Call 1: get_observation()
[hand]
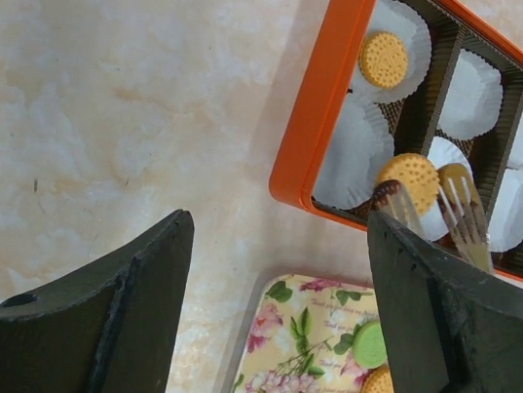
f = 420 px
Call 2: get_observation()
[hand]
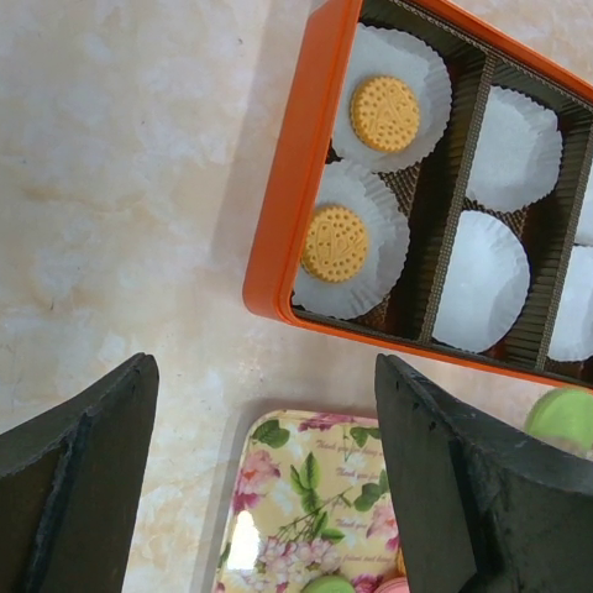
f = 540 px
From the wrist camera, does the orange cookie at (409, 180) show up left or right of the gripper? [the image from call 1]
That's right.
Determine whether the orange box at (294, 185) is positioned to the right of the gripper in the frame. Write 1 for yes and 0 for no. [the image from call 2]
1
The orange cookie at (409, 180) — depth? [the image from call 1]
About 335 millimetres from the camera.
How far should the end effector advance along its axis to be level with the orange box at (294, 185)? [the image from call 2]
Estimated 157 millimetres.
